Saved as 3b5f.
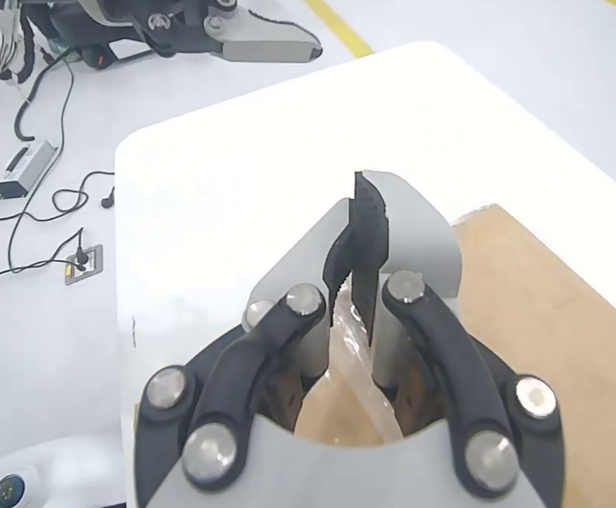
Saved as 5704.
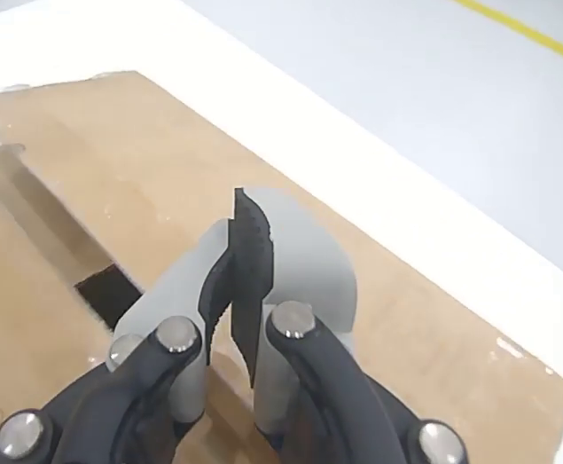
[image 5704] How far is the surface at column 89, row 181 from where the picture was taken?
Maybe 8.2 in.

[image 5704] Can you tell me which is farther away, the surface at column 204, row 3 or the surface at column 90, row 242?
The surface at column 204, row 3 is further.

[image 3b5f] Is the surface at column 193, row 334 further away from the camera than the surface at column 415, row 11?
no

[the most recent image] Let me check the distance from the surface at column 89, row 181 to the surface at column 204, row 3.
Straight line: 74.6 in.

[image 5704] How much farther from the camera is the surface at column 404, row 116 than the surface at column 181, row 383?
by 56.2 in

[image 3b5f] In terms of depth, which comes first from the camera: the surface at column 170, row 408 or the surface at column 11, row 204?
Closer: the surface at column 170, row 408

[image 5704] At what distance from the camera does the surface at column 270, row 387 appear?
The surface at column 270, row 387 sits about 3.3 in away.

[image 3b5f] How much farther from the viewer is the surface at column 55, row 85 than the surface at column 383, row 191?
The surface at column 55, row 85 is farther by 78.8 in.

